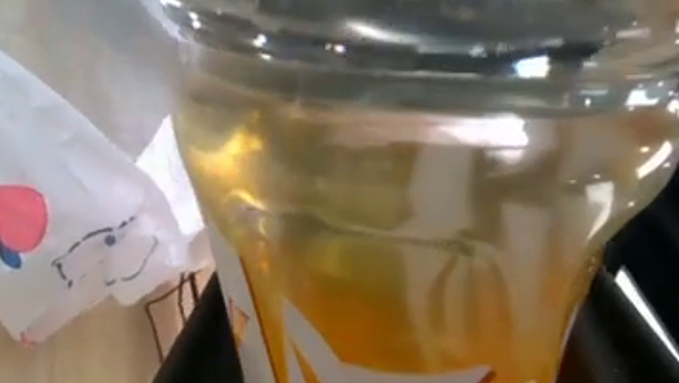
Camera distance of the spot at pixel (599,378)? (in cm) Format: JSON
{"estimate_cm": 8}
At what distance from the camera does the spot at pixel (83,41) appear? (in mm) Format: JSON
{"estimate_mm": 434}
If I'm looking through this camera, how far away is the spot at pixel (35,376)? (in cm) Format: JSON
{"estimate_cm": 29}
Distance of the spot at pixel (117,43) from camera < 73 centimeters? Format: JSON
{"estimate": true}
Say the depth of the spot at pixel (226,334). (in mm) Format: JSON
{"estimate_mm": 96}
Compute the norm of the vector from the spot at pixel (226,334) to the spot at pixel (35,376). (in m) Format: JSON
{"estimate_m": 0.24}
